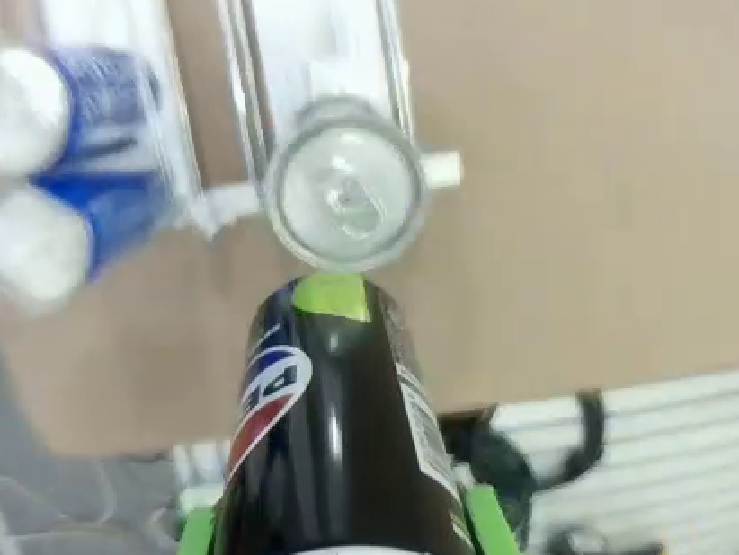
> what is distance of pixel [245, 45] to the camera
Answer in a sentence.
The camera sees pixel [245, 45] at a depth of 33.5 cm.
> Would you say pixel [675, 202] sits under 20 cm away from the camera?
no
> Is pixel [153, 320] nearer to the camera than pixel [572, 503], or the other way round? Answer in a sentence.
Comparing pixel [572, 503] with pixel [153, 320], the nearer to the camera is pixel [153, 320].
